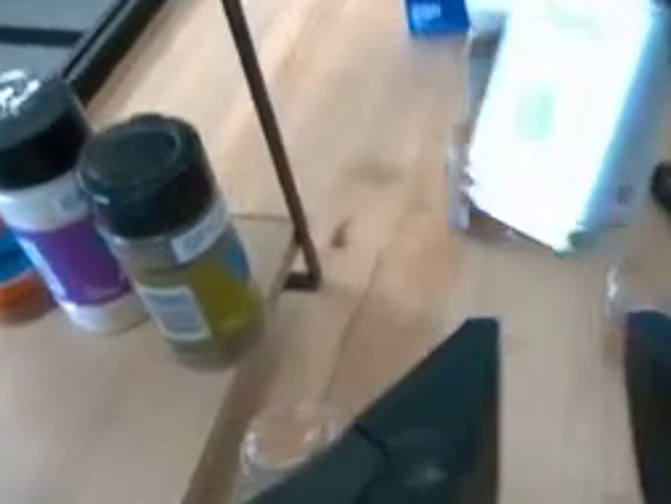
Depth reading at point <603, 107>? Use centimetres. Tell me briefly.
Its depth is about 21.3 cm.
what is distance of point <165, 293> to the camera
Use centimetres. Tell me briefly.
Maybe 34.1 cm.
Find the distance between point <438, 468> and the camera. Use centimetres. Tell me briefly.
6.7 cm.
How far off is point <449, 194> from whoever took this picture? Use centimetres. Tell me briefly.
Estimated at 47.3 cm.
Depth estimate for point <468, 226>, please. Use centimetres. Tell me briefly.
It's 45.5 cm away.
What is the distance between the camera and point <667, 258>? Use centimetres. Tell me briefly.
41.5 cm, roughly.
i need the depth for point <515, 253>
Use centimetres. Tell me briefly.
About 43.7 cm from the camera.
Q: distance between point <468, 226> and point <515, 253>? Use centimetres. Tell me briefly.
approx 3.2 cm
